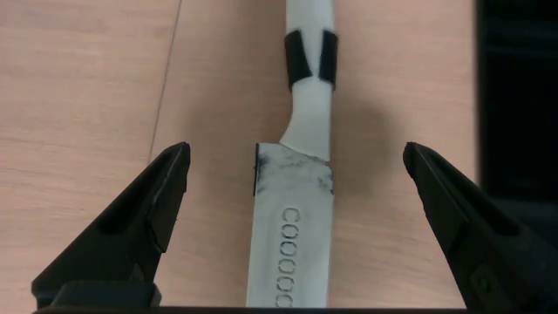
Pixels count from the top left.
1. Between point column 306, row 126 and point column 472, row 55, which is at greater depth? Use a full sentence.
As for point column 306, row 126 and point column 472, row 55, the farther away is point column 472, row 55.
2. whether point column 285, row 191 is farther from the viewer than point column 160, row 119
no
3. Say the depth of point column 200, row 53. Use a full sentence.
In camera coordinates, point column 200, row 53 has a depth of 20 cm.
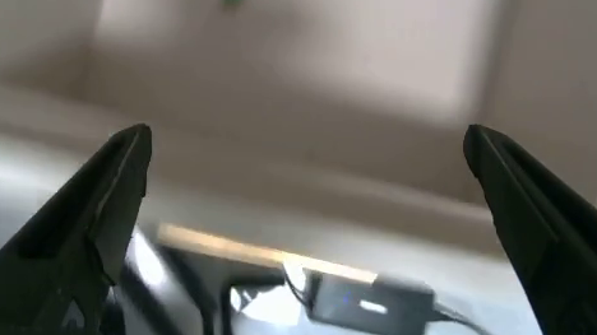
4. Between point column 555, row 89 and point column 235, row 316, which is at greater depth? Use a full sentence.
As for point column 555, row 89 and point column 235, row 316, the farther away is point column 235, row 316.
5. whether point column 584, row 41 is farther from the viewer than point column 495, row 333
no
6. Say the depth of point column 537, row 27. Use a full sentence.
In camera coordinates, point column 537, row 27 has a depth of 32 cm.
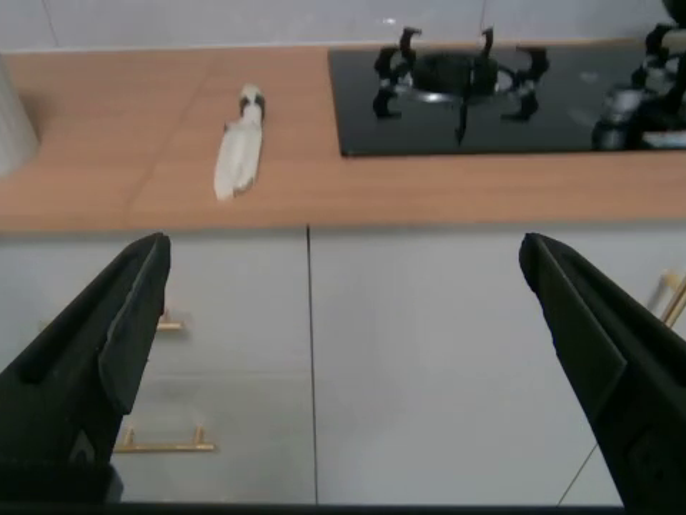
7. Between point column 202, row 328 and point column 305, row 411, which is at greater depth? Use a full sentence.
As for point column 202, row 328 and point column 305, row 411, the farther away is point column 305, row 411.
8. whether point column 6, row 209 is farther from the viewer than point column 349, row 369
no
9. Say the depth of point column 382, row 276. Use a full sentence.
In camera coordinates, point column 382, row 276 has a depth of 47 cm.
